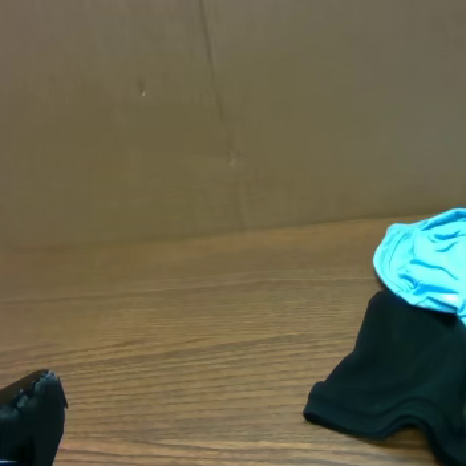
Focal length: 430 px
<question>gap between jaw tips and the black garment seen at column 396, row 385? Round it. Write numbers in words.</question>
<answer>twenty-seven centimetres</answer>
